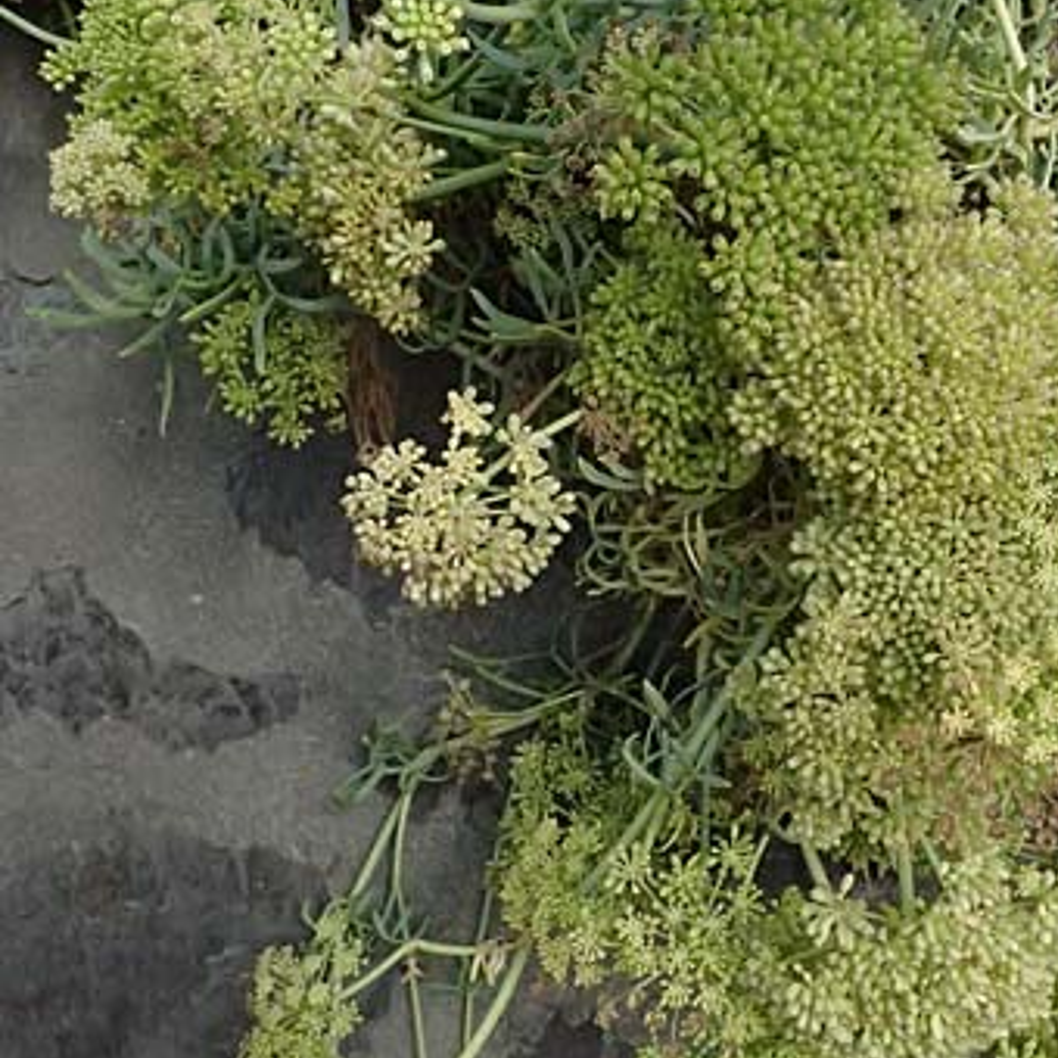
the flower bud cluster at (x=773, y=953) distance from lens: 79.9 cm
measured depth of the point at (x=228, y=994): 95.8 cm
the flower bud cluster at (x=773, y=953) / the point at (x=222, y=835) distance: 25.1 cm
depth gap the point at (x=222, y=835) vs the point at (x=829, y=608): 22.3 cm
lens-to-point at (x=910, y=368) distance: 70.2 cm
distance the point at (x=829, y=608) to the point at (x=910, y=368): 7.5 cm
